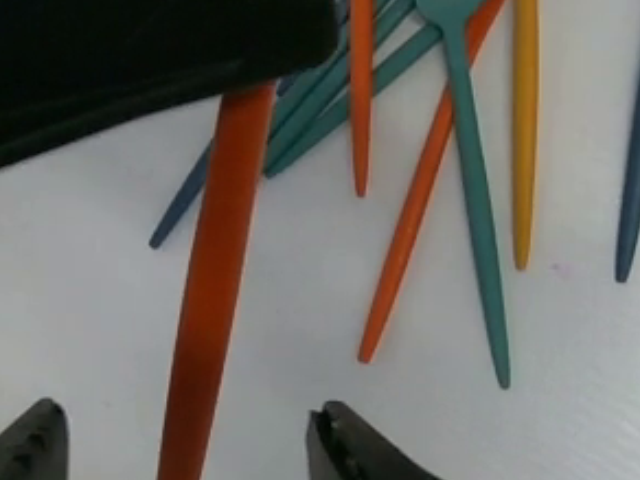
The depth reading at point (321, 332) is 34 cm.
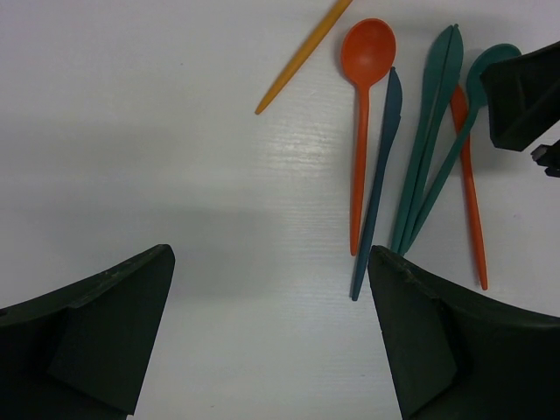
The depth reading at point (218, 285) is 27 cm.
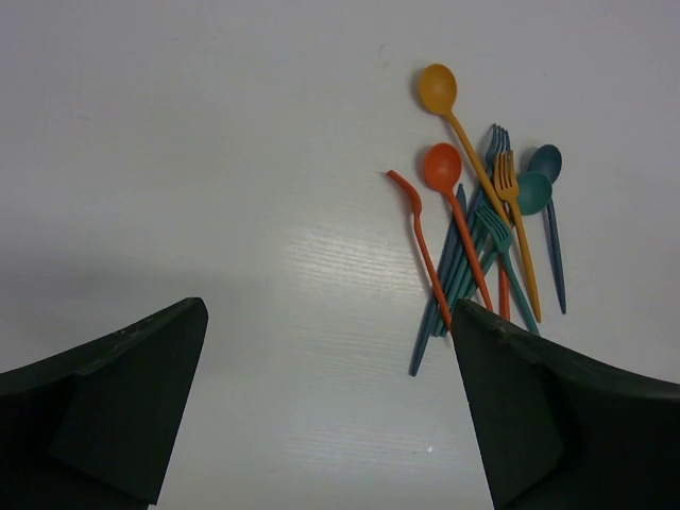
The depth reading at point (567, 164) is 44 cm.
